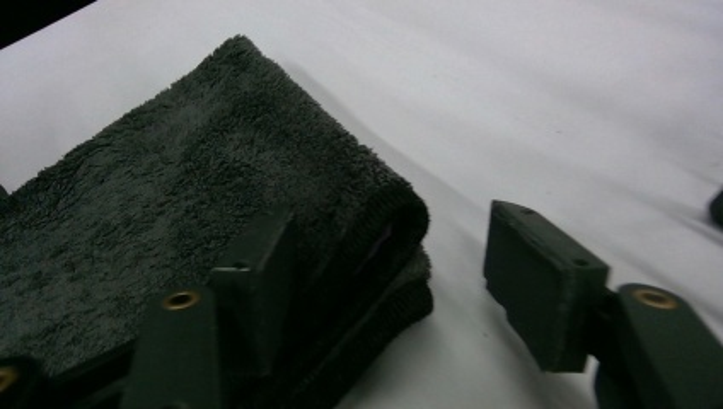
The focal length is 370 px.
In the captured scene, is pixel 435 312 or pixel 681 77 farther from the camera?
pixel 681 77

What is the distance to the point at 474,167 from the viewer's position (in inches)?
5.37

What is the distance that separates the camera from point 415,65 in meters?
0.174

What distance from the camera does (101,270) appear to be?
0.362ft

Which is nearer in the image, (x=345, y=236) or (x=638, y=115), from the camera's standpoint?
(x=345, y=236)

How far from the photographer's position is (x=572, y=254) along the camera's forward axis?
6.9 cm

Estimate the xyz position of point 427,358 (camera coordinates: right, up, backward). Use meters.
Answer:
(0.019, -0.044, -0.105)

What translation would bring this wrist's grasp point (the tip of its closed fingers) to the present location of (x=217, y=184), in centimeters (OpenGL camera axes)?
(-5.3, 1.2, -0.1)

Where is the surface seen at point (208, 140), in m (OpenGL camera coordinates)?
(-0.054, 0.023, -0.132)

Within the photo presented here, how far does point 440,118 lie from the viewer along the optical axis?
6.03 inches

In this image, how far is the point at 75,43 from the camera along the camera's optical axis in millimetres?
261

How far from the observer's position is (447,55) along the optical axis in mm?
174

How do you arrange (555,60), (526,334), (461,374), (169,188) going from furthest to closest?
(555,60) → (169,188) → (461,374) → (526,334)

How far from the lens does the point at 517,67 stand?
0.160m

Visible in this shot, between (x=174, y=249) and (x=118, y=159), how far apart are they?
0.245 ft

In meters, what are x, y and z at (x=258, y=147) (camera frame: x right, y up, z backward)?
(-0.032, 0.018, -0.115)

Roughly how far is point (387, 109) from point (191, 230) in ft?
0.315

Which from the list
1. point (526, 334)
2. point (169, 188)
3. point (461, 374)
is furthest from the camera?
point (169, 188)

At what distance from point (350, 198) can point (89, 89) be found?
8.76 inches

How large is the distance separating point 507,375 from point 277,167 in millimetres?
85

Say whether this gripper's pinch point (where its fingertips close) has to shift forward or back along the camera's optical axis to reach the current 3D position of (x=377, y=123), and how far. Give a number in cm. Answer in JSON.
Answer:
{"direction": "forward", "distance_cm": 4.6}

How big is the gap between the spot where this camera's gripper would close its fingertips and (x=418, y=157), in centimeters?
4.3

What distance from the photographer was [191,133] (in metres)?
0.140

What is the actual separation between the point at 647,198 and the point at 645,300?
0.234 feet

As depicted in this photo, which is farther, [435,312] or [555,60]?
[555,60]

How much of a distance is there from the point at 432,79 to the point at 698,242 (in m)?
0.112

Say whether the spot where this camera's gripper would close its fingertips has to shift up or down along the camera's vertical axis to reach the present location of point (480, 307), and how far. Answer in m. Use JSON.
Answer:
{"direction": "down", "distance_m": 0.024}
